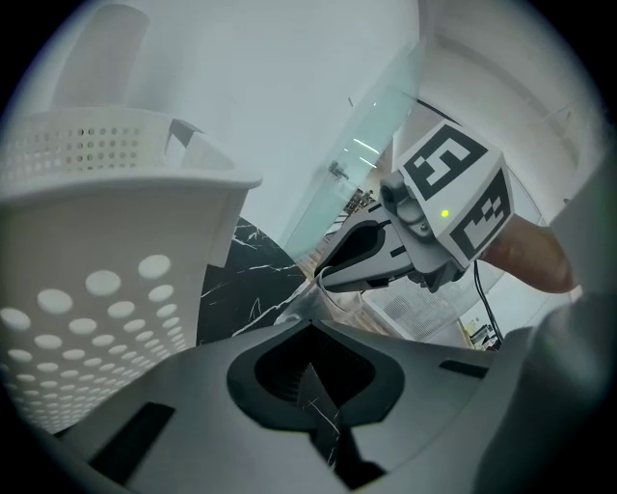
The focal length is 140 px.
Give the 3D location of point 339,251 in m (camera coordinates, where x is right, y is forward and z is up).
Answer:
(0.037, 0.165, -0.004)

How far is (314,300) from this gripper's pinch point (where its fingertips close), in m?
0.039

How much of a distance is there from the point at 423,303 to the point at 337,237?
84.73 inches

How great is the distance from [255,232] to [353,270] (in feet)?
1.094

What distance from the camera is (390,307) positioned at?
171.4 cm

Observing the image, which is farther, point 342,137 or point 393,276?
point 342,137

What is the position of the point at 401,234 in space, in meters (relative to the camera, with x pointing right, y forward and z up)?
(0.078, 0.110, 0.011)

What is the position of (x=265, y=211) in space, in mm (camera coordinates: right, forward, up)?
(-248, 814, 211)

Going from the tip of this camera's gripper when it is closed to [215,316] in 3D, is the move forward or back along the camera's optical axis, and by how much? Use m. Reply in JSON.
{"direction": "forward", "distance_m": 0.071}

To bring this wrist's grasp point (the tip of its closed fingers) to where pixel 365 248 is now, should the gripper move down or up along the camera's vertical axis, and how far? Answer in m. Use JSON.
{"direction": "up", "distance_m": 0.053}

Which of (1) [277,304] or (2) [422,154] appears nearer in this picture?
(2) [422,154]

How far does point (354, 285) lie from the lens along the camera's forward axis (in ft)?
0.432

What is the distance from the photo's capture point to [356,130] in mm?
768

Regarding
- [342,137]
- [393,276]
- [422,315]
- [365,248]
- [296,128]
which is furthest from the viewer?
[422,315]

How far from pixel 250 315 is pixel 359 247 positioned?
7.69 inches

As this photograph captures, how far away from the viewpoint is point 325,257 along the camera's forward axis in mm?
168

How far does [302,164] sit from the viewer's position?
755mm

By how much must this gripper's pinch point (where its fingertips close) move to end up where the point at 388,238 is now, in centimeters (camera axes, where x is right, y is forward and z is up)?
(6.4, 1.0, 6.2)

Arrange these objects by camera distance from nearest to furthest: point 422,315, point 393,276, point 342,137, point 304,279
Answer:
1. point 393,276
2. point 304,279
3. point 342,137
4. point 422,315

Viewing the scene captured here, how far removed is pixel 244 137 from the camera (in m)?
0.435

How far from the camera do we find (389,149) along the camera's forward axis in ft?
7.183

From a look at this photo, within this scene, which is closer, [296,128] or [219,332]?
[219,332]

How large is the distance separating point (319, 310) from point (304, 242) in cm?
129.3

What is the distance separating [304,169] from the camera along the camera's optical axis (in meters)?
0.797

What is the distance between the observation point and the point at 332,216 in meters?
1.499

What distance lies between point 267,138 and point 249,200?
29.7cm

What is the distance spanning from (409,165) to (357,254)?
111 millimetres
